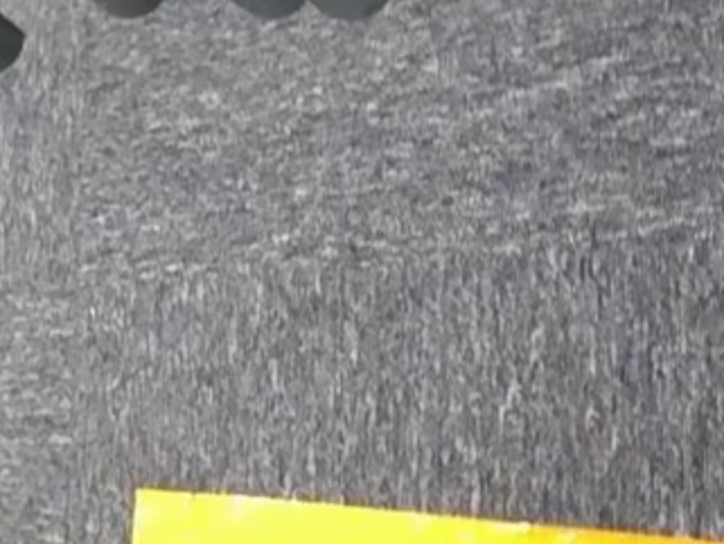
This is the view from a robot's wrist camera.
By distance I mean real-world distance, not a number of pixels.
Checking: how far is the spot at pixel [695, 479] from the spot at pixel [28, 120]? A rough figure will do. Say it as you would aloud. -> sixty-four centimetres
Which is farther away in this picture, the spot at pixel [695, 479] or the spot at pixel [109, 226]? -> the spot at pixel [109, 226]
what is distance of the spot at pixel [709, 506] to the camera
A rough figure will do. Say it as you would aloud. -> fifty-nine centimetres
How far away does the spot at pixel [75, 490] sit from the point where this was shot? A rough figure will do. Say it as you would aloud. -> eighty-one centimetres
Measured from the camera, is the spot at pixel [28, 120] farther than the spot at pixel [630, 44]? Yes or no? -> yes
